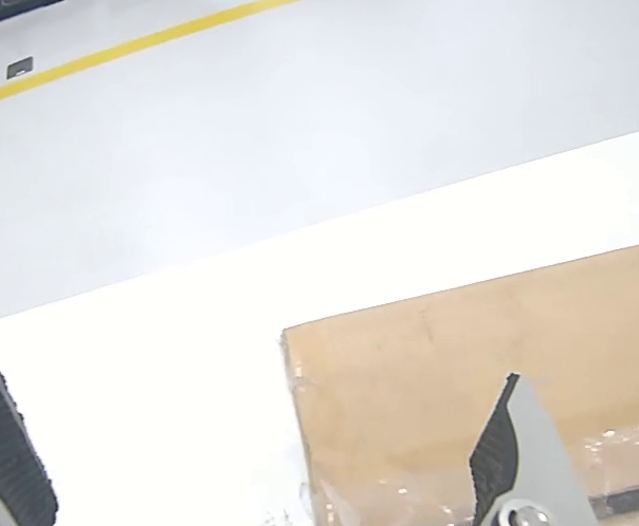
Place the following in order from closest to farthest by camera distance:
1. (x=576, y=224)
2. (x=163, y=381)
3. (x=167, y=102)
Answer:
1. (x=163, y=381)
2. (x=576, y=224)
3. (x=167, y=102)

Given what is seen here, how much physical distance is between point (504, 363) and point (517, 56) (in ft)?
5.56

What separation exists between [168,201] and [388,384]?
53.17 inches

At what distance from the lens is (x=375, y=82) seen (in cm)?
170.8

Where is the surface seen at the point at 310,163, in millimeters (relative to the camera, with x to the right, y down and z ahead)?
(-29, -280, 1520)

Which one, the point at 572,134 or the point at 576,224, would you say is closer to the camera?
the point at 576,224

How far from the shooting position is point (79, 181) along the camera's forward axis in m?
1.58

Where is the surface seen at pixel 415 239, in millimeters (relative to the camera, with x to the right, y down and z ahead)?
(91, -21, 512)

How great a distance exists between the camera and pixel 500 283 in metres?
0.27

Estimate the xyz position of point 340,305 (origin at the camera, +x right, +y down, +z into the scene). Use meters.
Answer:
(0.019, 0.039, 0.470)

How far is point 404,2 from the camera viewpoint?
197.0cm

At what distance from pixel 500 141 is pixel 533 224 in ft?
3.50

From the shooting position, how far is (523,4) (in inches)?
74.28

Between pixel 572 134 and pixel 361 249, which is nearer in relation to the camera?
pixel 361 249

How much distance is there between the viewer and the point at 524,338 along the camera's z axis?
0.25 meters

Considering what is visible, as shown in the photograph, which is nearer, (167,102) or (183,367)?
(183,367)

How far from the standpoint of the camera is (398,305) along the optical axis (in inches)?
10.70

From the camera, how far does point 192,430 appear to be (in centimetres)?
40.4

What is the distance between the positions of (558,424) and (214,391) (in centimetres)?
28.4

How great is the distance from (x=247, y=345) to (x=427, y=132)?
123.5cm

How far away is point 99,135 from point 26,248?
0.49m

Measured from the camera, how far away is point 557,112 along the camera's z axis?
1.55 metres

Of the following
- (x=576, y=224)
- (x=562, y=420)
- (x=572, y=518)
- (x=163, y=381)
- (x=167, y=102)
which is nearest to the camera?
(x=572, y=518)
